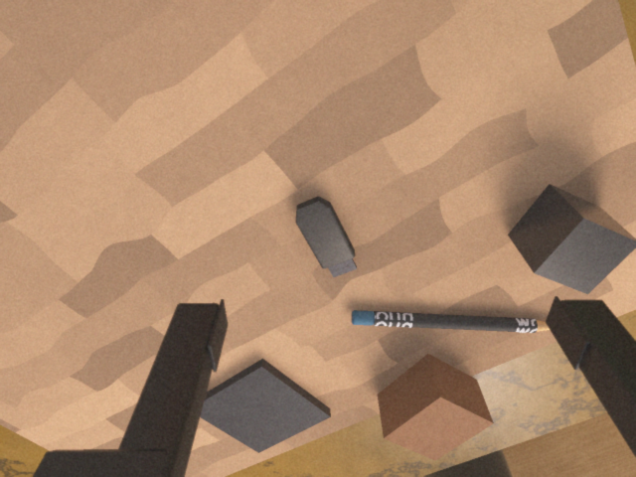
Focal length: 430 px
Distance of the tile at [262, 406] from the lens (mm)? 302 millimetres
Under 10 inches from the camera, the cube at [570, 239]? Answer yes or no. Yes
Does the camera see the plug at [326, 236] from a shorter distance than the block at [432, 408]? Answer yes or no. Yes
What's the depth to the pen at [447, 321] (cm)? 25.7 centimetres
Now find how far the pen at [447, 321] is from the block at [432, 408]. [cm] 5.5 centimetres
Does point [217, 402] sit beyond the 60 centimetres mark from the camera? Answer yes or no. No
